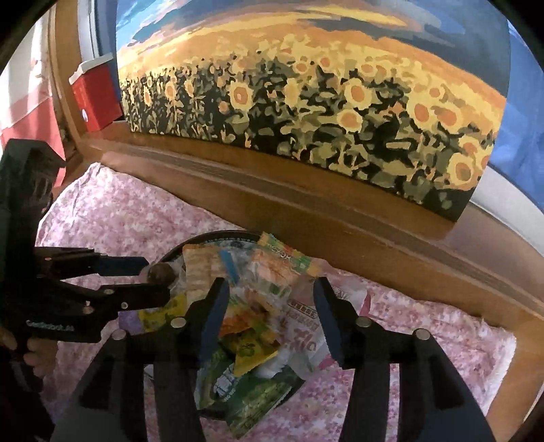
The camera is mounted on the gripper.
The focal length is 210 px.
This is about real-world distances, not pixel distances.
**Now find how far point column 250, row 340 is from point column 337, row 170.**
150 mm

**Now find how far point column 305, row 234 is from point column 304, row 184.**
42 mm

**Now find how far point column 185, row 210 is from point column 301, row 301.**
174 mm

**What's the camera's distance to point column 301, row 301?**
135 mm

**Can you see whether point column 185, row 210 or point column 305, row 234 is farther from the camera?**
Point column 185, row 210

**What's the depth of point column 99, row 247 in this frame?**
223 mm

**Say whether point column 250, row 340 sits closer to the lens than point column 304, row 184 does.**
Yes

